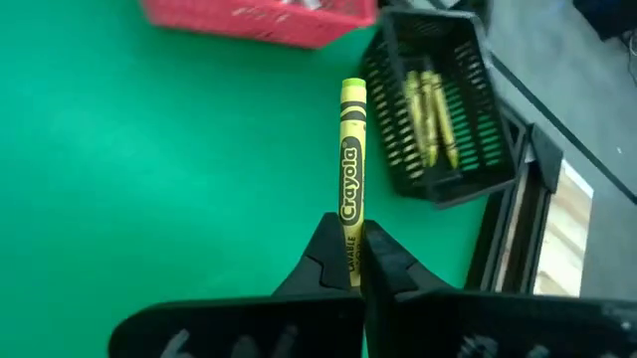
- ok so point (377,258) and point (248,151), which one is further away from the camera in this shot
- Point (248,151)
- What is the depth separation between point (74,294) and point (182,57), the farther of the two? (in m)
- About 0.048 meters
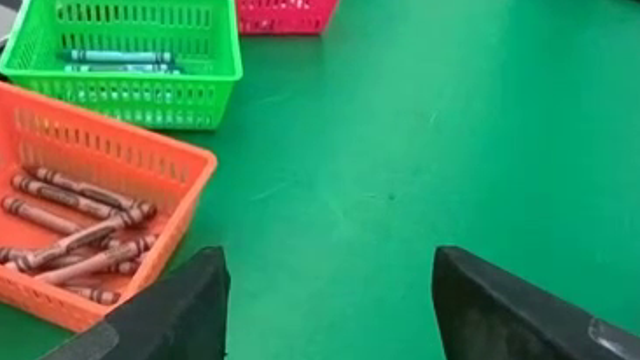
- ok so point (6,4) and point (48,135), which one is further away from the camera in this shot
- Point (6,4)
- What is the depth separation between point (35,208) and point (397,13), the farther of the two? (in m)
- About 0.321 meters
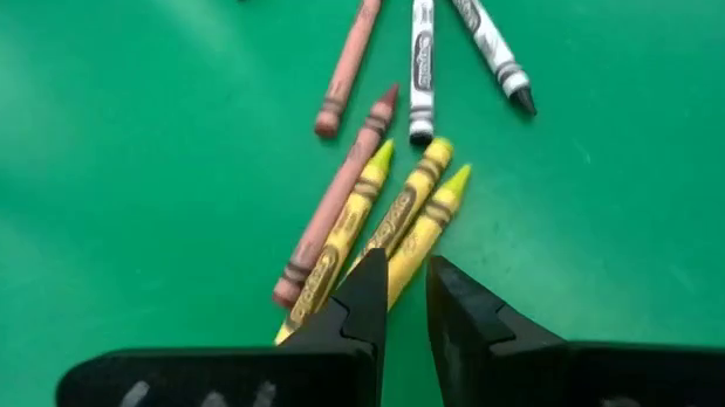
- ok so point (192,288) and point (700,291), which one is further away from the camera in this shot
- Point (192,288)
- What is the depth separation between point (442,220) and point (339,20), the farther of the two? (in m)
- About 0.049 meters
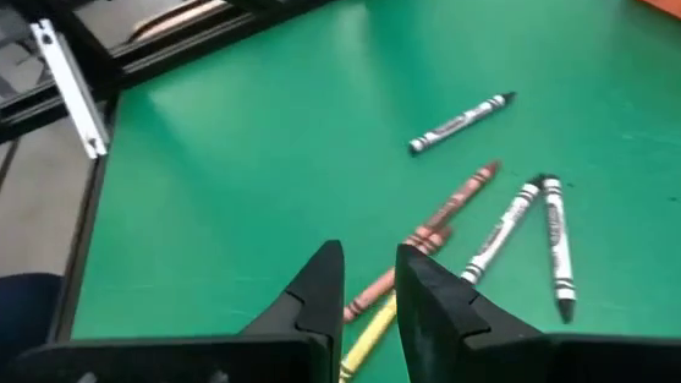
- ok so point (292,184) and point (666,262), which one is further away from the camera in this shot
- Point (292,184)
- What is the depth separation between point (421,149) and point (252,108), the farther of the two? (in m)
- About 0.102 meters
